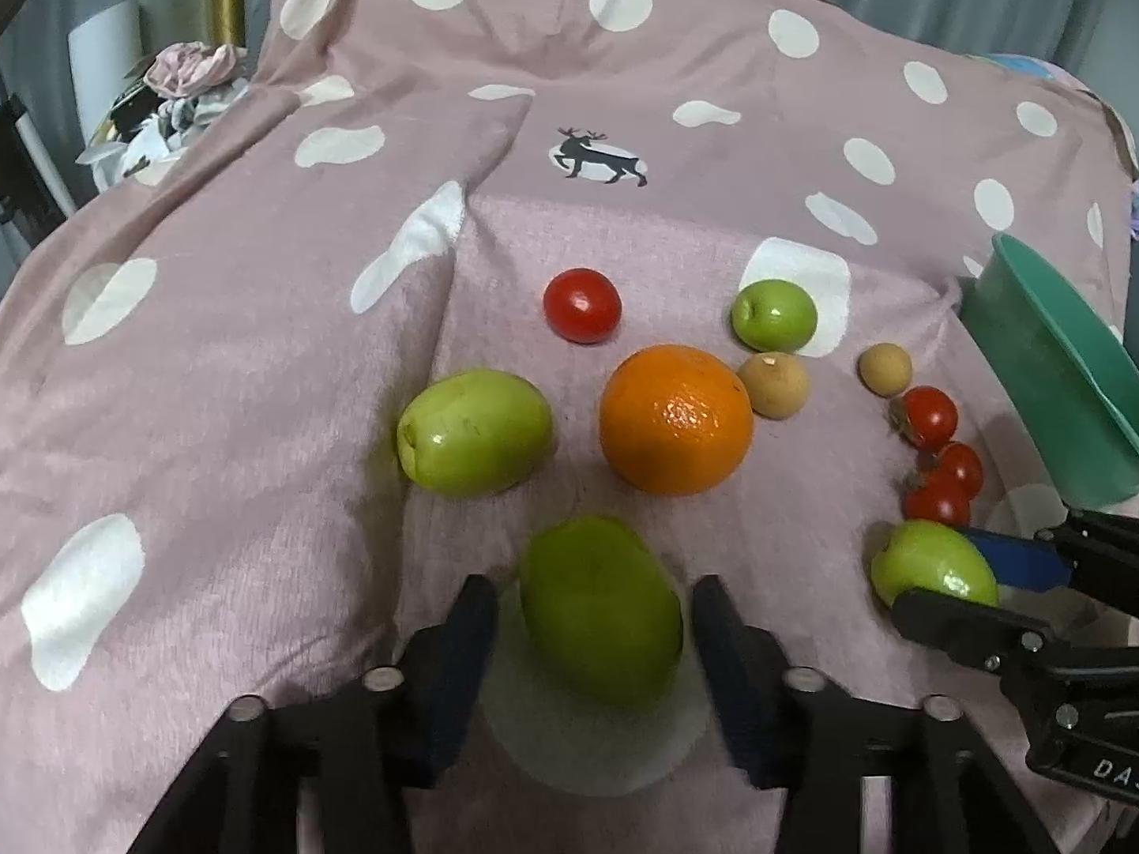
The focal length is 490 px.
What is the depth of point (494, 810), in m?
0.093
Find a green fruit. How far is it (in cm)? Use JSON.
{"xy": [602, 606], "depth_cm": 10.1}
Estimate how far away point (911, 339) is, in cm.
21.7
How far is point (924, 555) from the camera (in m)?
0.124
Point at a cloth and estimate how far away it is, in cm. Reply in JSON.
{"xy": [242, 395], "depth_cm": 14.7}
